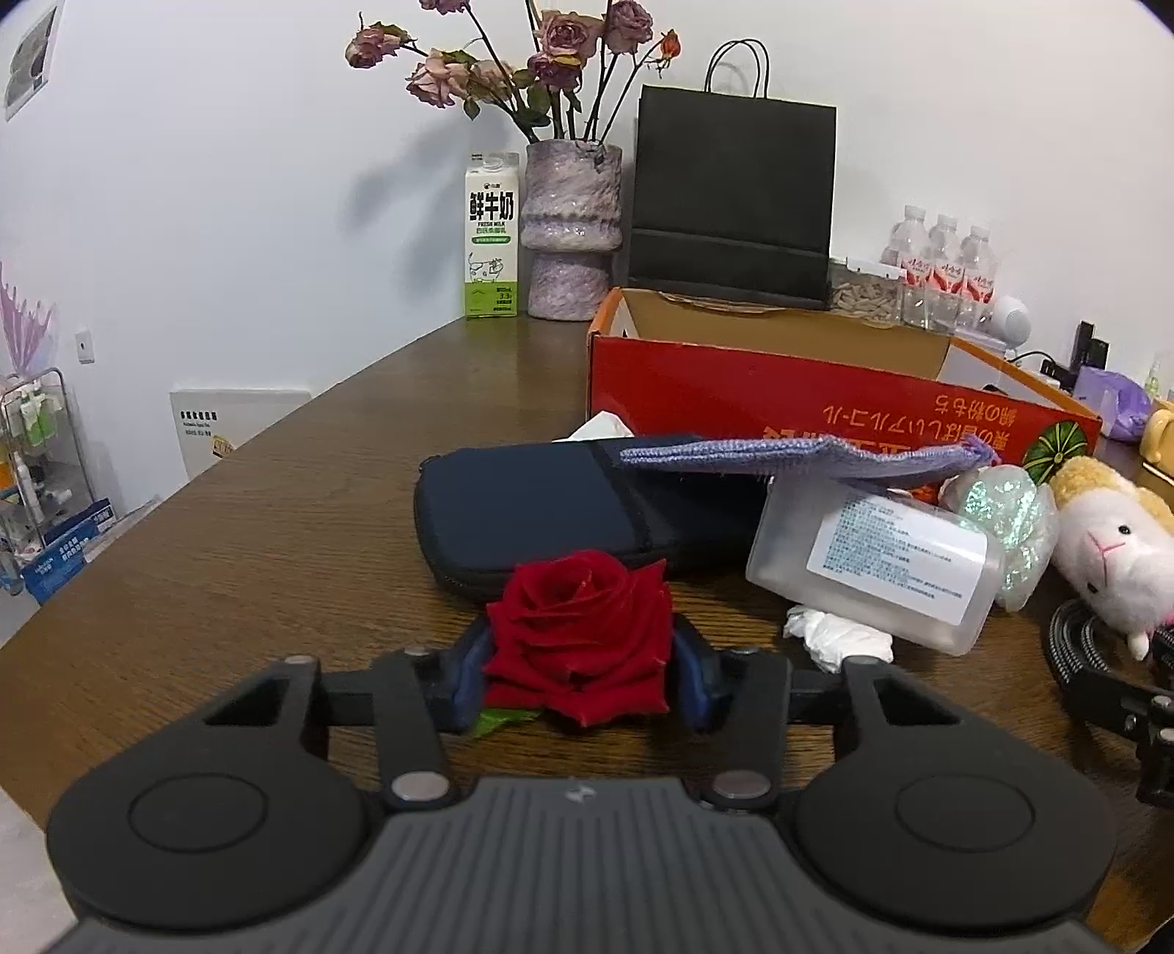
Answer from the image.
To be in the horizontal centre of the wrist-camera image, the white wad at column 837, row 635 would need to be nudged to the left.
In this photo, the way the red rose at column 584, row 635 must go, left or right, to reach the purple cloth at column 800, row 452 is right.
To place the dark blue pouch at column 544, row 507 at the white wad at column 837, row 635, the robot would have to move it horizontally to the right in the image.
Pushing the dark blue pouch at column 544, row 507 to the red rose at column 584, row 635 moves it, in depth from the camera, closer
The purple cloth at column 800, row 452 is the target; the vertical direction the white wad at column 837, row 635 needs to travel in the image is up.
